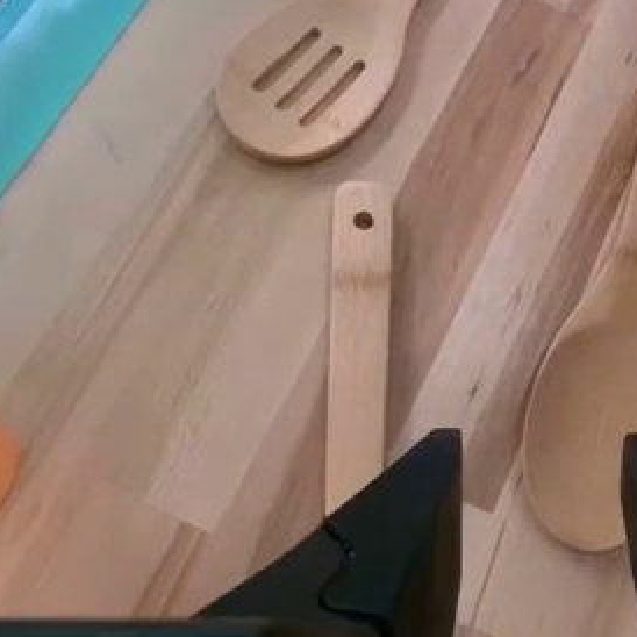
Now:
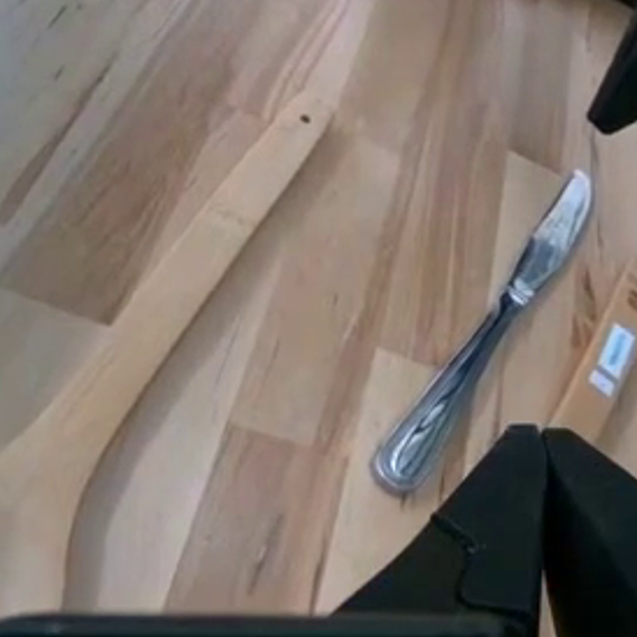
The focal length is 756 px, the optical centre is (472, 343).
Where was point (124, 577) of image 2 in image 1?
[436, 57]
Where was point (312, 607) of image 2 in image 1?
[552, 104]
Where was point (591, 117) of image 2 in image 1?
out of view
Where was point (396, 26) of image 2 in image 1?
out of view
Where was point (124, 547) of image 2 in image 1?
[438, 41]
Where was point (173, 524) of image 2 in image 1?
[468, 35]
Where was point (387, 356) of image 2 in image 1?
out of view
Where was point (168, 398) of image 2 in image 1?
out of view
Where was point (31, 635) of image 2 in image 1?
on the gripper
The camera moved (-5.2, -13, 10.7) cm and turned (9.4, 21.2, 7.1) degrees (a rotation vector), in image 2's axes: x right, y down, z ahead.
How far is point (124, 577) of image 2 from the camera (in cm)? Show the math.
Match in image 1: (436, 57)
Lens distortion: small
Without the rotation = (436, 57) rotated by (-9.4, -21.2, -7.1) degrees = (115, 197)
Parallax in y = 197 - 577 = -380 px
Pixels from centre = 197 - 343 = -146 px
Depth = (focal length * move down - pixels from centre * move ahead) / parallax = (756 * (-13) - (-146) * 10.7) / (-380) = (-9828 - (-1562.2)) / (-380) = -8265.8 / (-380) = 21.8 cm
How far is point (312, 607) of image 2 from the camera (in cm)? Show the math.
Match in image 1: (552, 104)
Lens distortion: small
Without the rotation = (552, 104) rotated by (-9.4, -21.2, -7.1) degrees = (247, 239)
Parallax in y = 239 - 607 = -368 px
Pixels from centre = 239 - 343 = -104 px
Depth = (focal length * move down - pixels from centre * move ahead) / parallax = (756 * (-13) - (-104) * 10.7) / (-368) = (-9828 - (-1112.8)) / (-368) = -8715.2 / (-368) = 23.7 cm
